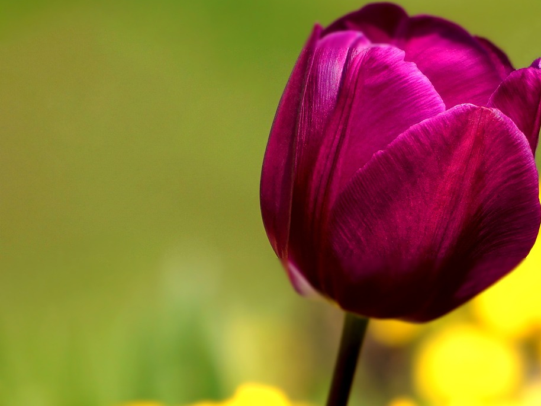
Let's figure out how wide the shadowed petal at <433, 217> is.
About 3.3 cm
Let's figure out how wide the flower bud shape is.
About 5.3 cm
